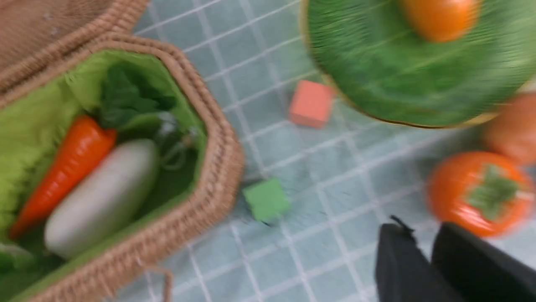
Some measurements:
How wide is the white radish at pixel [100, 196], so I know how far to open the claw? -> 0.055 m
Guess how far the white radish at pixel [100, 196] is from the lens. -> 0.347 m
